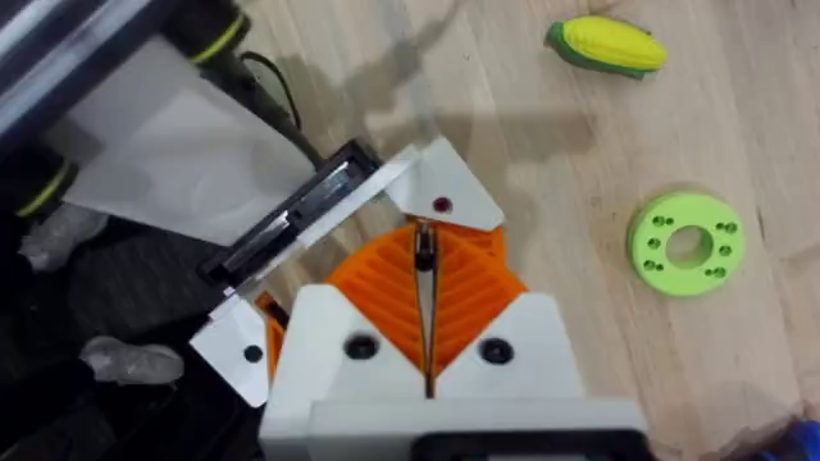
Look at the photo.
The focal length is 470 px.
Camera distance of the lime green disc at pixel 687,274? Reply in plain English.
39.3 cm, roughly.
Planning a pinch grasp on the lime green disc at pixel 687,274: how wide is it? Reply in plain English.
My estimate is 9.0 cm.
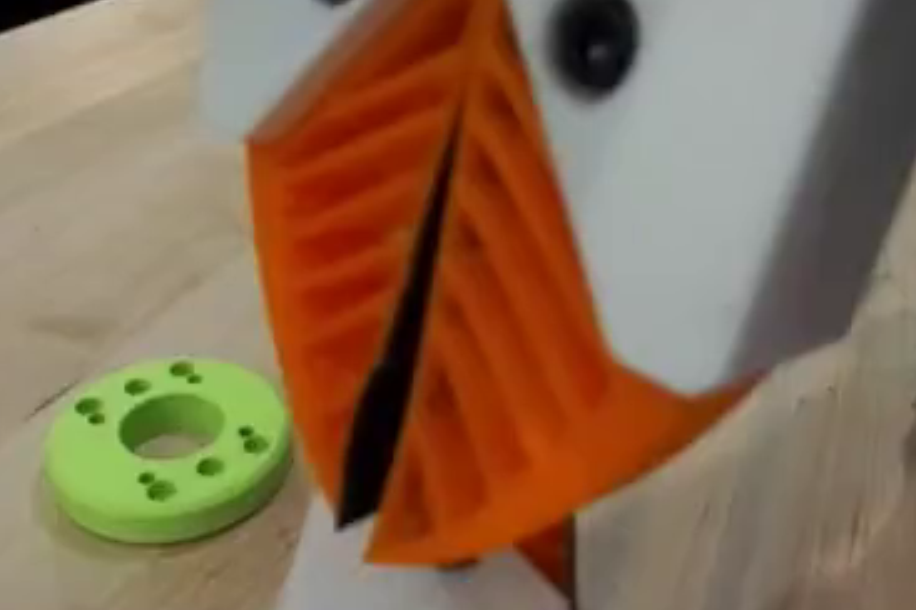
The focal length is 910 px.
Camera distance of the lime green disc at pixel 170,434? Reply in plain English.
37.7 cm, roughly.
